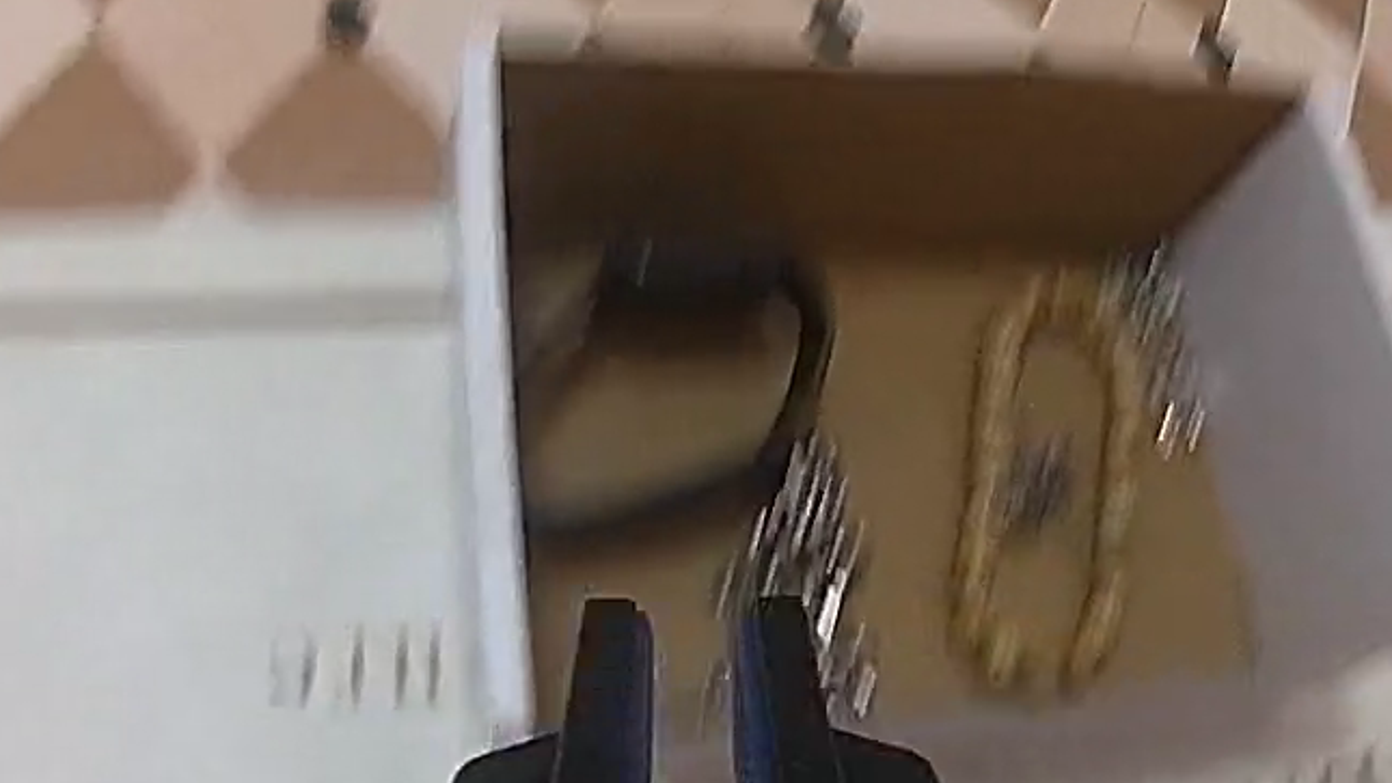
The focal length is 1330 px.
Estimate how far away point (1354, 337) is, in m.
0.247
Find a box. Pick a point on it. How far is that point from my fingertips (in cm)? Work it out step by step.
Where the fingertips would meet: pixel (678, 636), depth ≈ 13.1 cm
Box: pixel (1289, 553), depth ≈ 26.5 cm
Forward = object depth - fingertip depth = 26.5 - 13.1 = 13.4 cm
Right of the fingertips ≈ 13.3 cm
Down from the fingertips ≈ 2.2 cm
Distance = √(forward² + right² + down²) = √(13.4² + 13.3² + 2.2²) = 19.0 cm
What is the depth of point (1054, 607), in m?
0.270
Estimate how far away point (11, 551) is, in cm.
23.1
